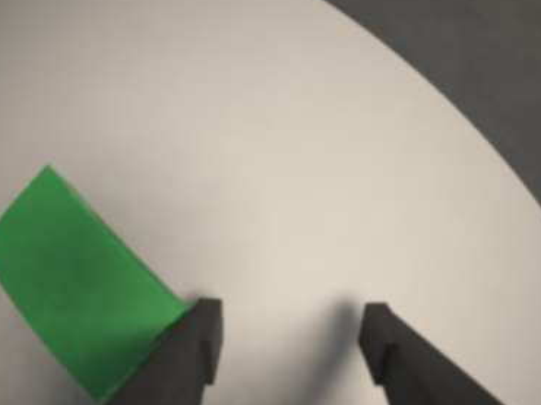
the block at (79, 284) camera distance: 8.4 centimetres
point (44, 98) z-depth: 12.6 centimetres
depth to point (142, 228): 11.5 centimetres
depth offset point (380, 9) relative to point (269, 237): 34.8 centimetres
which farther point (538, 148) vs point (165, 164): point (538, 148)
range to point (234, 31): 14.9 centimetres
